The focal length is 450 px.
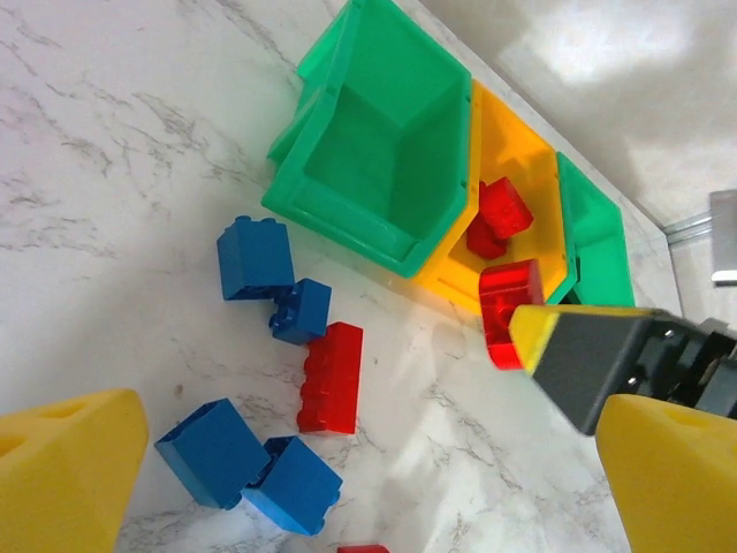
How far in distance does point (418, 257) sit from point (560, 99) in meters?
0.469

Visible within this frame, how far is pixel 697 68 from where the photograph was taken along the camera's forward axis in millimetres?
570

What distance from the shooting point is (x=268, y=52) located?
350mm

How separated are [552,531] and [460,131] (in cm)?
34.0

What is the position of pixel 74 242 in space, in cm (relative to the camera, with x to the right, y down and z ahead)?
(-14.8, -1.6, 22.6)

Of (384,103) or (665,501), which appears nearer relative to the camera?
(665,501)

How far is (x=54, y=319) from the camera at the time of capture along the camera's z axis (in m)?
0.211

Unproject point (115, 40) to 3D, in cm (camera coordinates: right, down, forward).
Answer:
(-15.4, -14.3, 27.3)

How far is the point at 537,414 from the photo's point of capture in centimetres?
41.8

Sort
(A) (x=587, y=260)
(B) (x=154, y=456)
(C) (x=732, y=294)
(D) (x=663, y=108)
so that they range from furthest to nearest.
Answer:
1. (C) (x=732, y=294)
2. (D) (x=663, y=108)
3. (A) (x=587, y=260)
4. (B) (x=154, y=456)

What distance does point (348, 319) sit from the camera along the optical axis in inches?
12.51

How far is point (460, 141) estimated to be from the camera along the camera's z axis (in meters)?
0.333

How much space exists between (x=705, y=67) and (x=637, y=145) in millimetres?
141

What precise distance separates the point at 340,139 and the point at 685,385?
284 millimetres

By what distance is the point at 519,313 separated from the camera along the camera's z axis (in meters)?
0.234

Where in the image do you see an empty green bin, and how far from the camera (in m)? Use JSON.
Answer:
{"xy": [386, 138], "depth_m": 0.402}

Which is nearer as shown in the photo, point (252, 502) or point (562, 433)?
point (252, 502)

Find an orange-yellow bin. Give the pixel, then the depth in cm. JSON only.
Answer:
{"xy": [518, 144], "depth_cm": 42.2}

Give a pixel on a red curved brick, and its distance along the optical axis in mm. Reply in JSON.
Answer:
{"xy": [509, 309], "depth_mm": 245}

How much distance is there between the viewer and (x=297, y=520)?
0.720 feet
